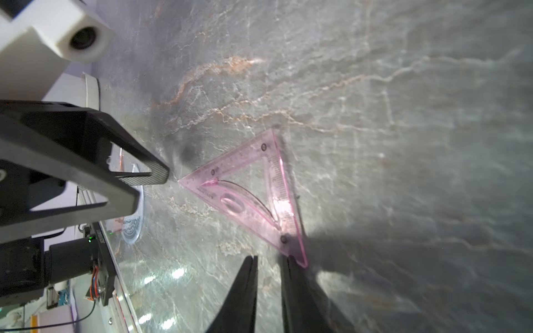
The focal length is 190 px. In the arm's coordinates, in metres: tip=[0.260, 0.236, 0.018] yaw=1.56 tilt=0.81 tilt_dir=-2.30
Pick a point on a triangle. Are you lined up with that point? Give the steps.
Triangle: pixel (278, 179)
Going straight down, the gripper lands at: (281, 260)
Gap right in the image: about -0.001 m
Gap up in the image: about 0.042 m
Image right, in the arm's axes = (cos(yaw), sin(yaw)) = (cos(1.56), sin(1.56)) = (0.011, 1.000)
Image up, in the arm's axes = (-sin(yaw), cos(yaw)) = (-1.000, 0.011)
Move = gap right * image right + gap up * image up = -0.001 * (0.011, 1.000) + 0.042 * (-1.000, 0.011) = (-0.042, -0.001) m
Goal = tip + move = (0.260, 0.236) + (-0.042, -0.001) = (0.218, 0.235) m
Length of the move = sqrt((-0.042)^2 + (-0.001)^2) = 0.042 m
Lined up (within 0.02 m)? 0.042 >= 0.02, so no
